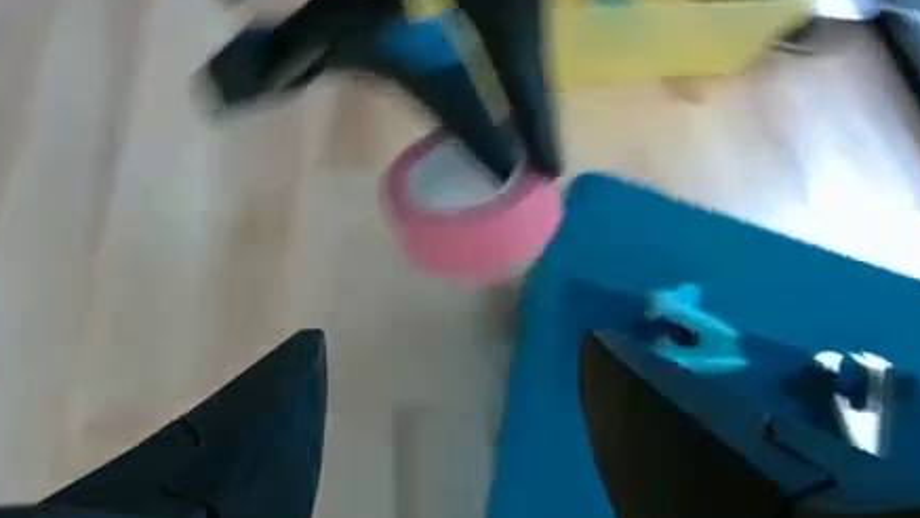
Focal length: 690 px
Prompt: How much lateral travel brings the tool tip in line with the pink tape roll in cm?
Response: 1.2 cm to the right

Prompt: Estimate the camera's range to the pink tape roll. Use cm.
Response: 21.7 cm

